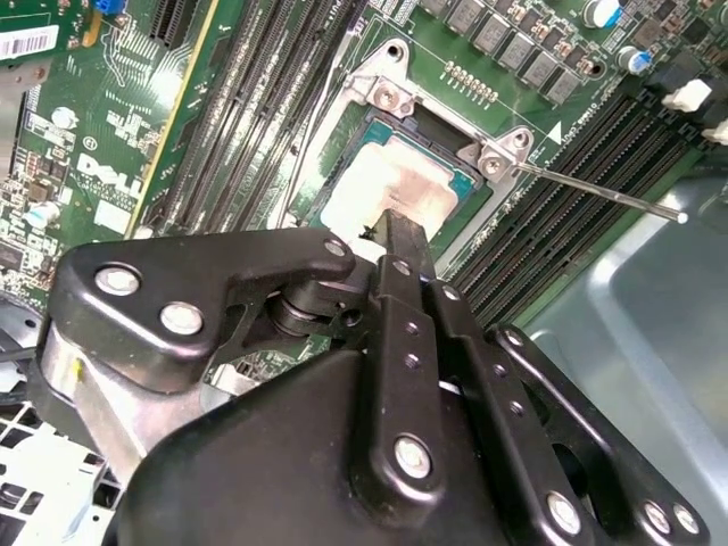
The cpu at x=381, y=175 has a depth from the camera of 17 centimeters.
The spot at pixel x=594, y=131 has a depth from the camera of 16 centimeters.
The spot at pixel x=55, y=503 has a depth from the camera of 22 centimeters.
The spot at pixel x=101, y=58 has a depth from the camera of 16 centimeters.
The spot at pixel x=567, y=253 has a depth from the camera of 19 centimeters.
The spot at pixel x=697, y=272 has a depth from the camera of 16 centimeters.
